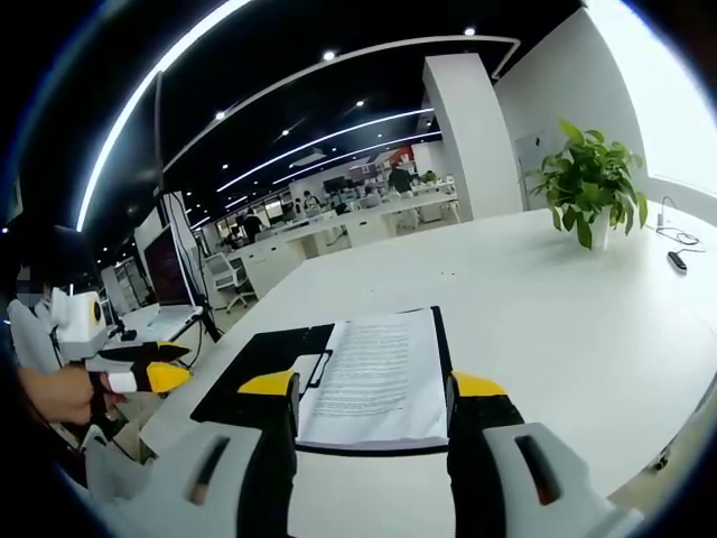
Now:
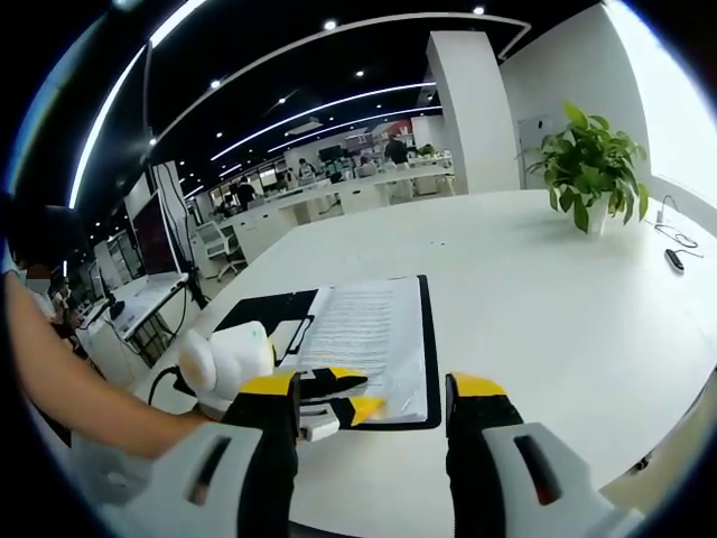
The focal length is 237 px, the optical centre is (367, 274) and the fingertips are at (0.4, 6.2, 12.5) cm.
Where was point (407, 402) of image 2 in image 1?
[428, 427]
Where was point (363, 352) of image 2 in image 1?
[383, 382]
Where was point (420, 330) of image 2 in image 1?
[437, 359]
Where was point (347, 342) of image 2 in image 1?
[367, 374]
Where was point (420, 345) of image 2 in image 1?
[438, 374]
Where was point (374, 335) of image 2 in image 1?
[393, 366]
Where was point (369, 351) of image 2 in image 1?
[389, 381]
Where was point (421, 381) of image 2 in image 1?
[441, 408]
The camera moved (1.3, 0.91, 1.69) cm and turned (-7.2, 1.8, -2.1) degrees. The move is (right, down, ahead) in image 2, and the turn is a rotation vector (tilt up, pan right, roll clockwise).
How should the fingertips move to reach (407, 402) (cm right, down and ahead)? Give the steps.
Same point in image 1: (428, 427)
Lens distortion: too large to triangulate
Estimated depth ≈ 22.6 cm
Right of the camera ≈ 4.3 cm
Down from the camera ≈ 13.8 cm
Offset = (right, down, depth) - fingertips = (4.3, 13.8, 22.6) - (0.4, 6.2, 12.5) = (3.9, 7.6, 10.1) cm
Would the fingertips close on that exact spot? no
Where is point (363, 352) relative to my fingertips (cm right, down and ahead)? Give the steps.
Same point in image 1: (383, 382)
Lens distortion: small
Corrected for the turn = (383, 382) rotated by (7.2, -1.8, 2.1) degrees = (372, 348)
Shift in x = 372 - 363 = 9 px, too small to triangulate
Estimated depth ≈ 31.7 cm
Right of the camera ≈ -0.6 cm
Down from the camera ≈ 10.9 cm
Offset = (right, down, depth) - fingertips = (-0.6, 10.9, 31.7) - (0.4, 6.2, 12.5) = (-1.0, 4.7, 19.2) cm
Would the fingertips close on that exact spot? no
